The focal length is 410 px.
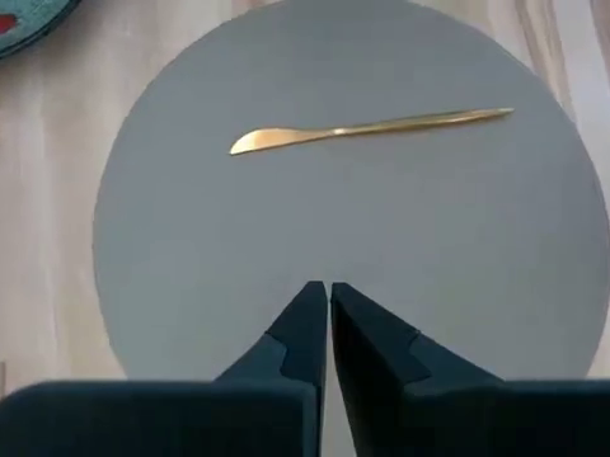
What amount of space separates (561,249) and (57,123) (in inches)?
15.06

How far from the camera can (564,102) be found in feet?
1.08

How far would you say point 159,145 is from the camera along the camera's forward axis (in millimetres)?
296

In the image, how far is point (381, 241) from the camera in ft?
0.98

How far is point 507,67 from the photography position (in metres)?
0.33

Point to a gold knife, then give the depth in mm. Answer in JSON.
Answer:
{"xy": [371, 127], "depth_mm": 312}

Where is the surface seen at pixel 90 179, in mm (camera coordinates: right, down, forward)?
(-152, -35, 287)

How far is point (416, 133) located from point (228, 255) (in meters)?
0.17

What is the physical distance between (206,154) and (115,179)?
6.7 cm

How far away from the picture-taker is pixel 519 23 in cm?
33.7

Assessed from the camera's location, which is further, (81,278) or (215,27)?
(215,27)

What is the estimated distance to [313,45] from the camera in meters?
0.32

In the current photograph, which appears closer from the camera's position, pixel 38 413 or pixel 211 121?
pixel 38 413

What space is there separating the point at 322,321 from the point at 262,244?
0.704 feet

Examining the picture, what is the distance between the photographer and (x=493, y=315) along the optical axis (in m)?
0.30

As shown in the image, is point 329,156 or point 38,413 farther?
point 329,156

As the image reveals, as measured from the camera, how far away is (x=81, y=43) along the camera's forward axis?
30.2 cm

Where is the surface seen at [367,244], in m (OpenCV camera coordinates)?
(0.045, 0.012, 0.298)
